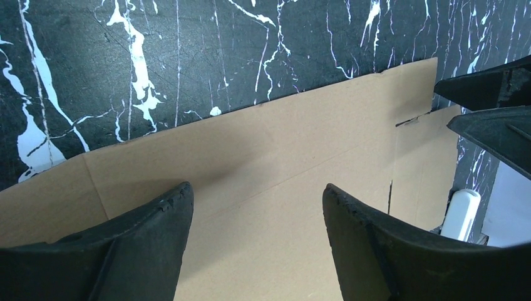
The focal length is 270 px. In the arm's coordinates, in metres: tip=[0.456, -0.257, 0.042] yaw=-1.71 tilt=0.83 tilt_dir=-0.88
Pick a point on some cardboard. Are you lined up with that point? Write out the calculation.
Cardboard: at (258, 157)
Going straight down, the gripper lands at: (235, 173)
Error right in the picture ≈ 0.018 m
Error up in the picture ≈ 0.008 m
Picture right, in the arm's axes = (cos(yaw), sin(yaw)) = (cos(-1.71), sin(-1.71)) = (-0.139, -0.990)
Picture up, in the arm's axes = (-sin(yaw), cos(yaw)) = (0.990, -0.139)
Move = error right × picture right + error up × picture up = 0.018 × (-0.139, -0.990) + 0.008 × (0.990, -0.139) = (0.005, -0.019) m
Goal = tip + move = (0.456, -0.257) + (0.005, -0.019) = (0.461, -0.276) m
Distance to move = √(0.005² + (-0.019)²) = 0.01965 m
Lined up (within 0.02 m)? 0.01965 < 0.02, so yes
